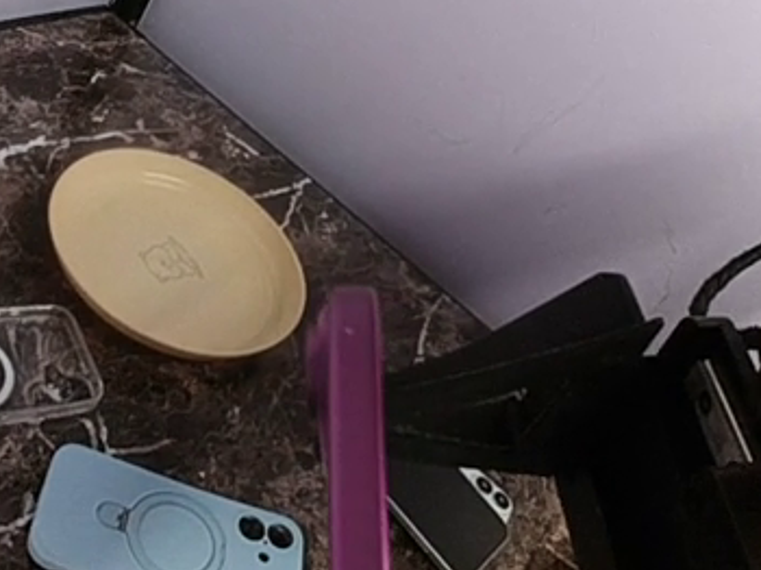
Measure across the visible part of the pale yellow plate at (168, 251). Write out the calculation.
Physical size ≈ 19.4 cm
Edges: (53, 194), (298, 317)
Size in the image = √((298 − 53)² + (317 − 194)²) = 274 px
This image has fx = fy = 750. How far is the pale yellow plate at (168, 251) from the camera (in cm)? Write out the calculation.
Depth = focal length × physical size ÷ size in the image = 750 × 19.4 ÷ 274 = 53.1 cm
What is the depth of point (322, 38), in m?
0.771
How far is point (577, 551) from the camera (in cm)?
18.4
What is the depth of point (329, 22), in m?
0.763
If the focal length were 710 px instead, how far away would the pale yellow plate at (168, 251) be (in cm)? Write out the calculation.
Depth = focal length × physical size ÷ size in the image = 710 × 19.4 ÷ 274 = 50.3 cm
